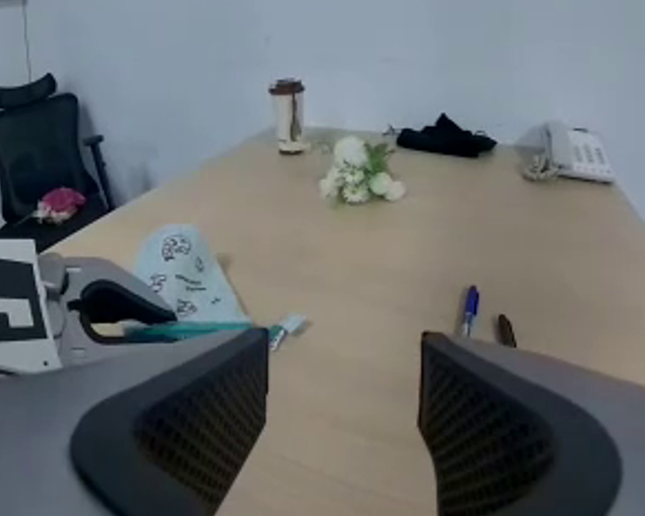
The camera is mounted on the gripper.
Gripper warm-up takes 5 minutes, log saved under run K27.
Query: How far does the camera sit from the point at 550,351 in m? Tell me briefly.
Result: Its depth is about 0.328 m.
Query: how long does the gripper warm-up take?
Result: 5 minutes
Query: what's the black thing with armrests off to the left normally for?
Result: sitting on
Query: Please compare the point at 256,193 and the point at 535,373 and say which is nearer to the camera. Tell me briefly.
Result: I'd say the point at 535,373.
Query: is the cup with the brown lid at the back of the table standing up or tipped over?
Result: It's standing upright.
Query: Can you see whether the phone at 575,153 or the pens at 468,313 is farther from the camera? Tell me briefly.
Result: My answer is the phone.
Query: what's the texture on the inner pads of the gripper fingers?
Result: a grid of small cells
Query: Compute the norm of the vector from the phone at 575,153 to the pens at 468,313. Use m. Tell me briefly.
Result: I'd say 0.573 m.
